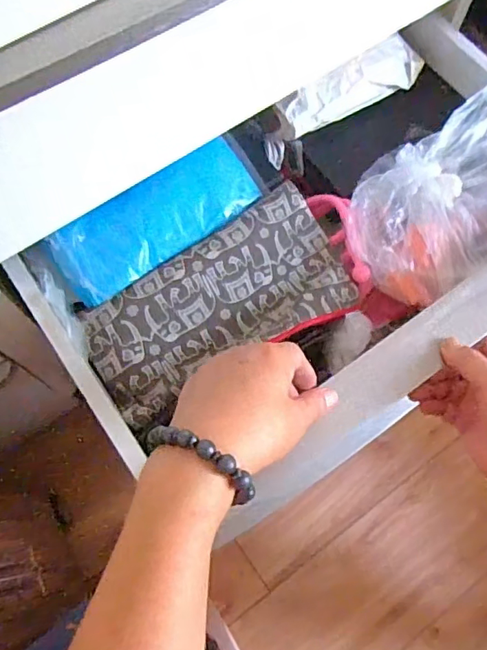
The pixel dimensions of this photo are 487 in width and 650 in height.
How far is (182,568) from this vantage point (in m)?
0.244

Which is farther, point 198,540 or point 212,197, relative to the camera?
point 212,197

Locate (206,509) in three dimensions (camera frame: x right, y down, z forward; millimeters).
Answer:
(-18, 91, 254)

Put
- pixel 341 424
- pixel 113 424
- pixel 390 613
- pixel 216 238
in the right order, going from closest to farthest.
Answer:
pixel 113 424 < pixel 216 238 < pixel 341 424 < pixel 390 613

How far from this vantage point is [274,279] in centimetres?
48.9

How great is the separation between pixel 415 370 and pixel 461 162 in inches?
9.70

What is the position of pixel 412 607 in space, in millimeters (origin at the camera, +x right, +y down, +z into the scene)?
(242, 405, 742)

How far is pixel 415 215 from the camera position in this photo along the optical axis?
0.481 meters

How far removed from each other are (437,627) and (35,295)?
70.2 centimetres

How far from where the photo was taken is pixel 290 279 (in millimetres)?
492

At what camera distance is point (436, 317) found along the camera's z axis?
0.415 meters

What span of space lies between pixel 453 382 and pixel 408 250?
125mm

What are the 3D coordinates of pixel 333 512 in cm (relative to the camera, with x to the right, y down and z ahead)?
(13.4, 28.0, 77.3)

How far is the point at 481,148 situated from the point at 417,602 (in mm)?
618

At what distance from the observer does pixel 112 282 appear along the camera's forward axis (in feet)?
1.485

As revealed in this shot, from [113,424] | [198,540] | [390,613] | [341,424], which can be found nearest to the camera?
[198,540]

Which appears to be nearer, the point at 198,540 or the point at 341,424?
the point at 198,540

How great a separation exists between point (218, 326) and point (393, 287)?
0.165 metres

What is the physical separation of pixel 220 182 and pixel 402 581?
626 millimetres

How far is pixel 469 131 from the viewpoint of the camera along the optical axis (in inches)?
20.74

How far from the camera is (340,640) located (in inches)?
28.31

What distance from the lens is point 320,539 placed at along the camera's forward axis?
0.763 meters

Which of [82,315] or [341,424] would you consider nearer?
[82,315]
